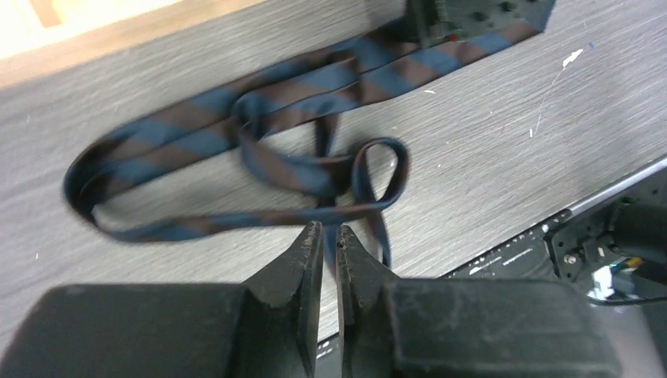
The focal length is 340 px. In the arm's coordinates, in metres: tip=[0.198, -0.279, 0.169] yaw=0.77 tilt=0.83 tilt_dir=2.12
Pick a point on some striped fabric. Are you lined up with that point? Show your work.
Striped fabric: pixel (355, 74)
Where the gripper would land, going straight down: (288, 199)
Offset right in the image ≈ 0.054 m
Offset up in the image ≈ 0.105 m
Image right, in the arm's axes = (cos(yaw), sin(yaw)) = (cos(0.77), sin(0.77)) = (0.718, 0.696)
Image up, in the arm's axes = (-sin(yaw), cos(yaw)) = (-0.696, 0.718)
Move = offset right · image right + offset up · image up = 0.054 · (0.718, 0.696) + 0.105 · (-0.696, 0.718) = (-0.034, 0.113) m
New position = tip + move = (0.198, -0.279) + (-0.034, 0.113) = (0.164, -0.166) m
Length of the move = √((-0.034)² + 0.113²) = 0.118 m
Lined up (within 0.02 m)? 0.118 ≥ 0.02, so no
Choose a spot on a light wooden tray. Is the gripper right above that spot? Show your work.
Light wooden tray: pixel (59, 33)
Where the gripper would land, going straight down: (288, 199)
Offset right in the image ≈ -0.144 m
Offset up in the image ≈ 0.107 m
Image right, in the arm's axes = (cos(yaw), sin(yaw)) = (cos(0.77), sin(0.77)) = (0.718, 0.696)
Image up, in the arm's axes = (-sin(yaw), cos(yaw)) = (-0.696, 0.718)
Move = offset right · image right + offset up · image up = -0.144 · (0.718, 0.696) + 0.107 · (-0.696, 0.718) = (-0.178, -0.023) m
New position = tip + move = (0.198, -0.279) + (-0.178, -0.023) = (0.020, -0.302) m
Length of the move = √((-0.178)² + (-0.023)²) = 0.179 m
Lined up (within 0.02 m)? 0.179 ≥ 0.02, so no
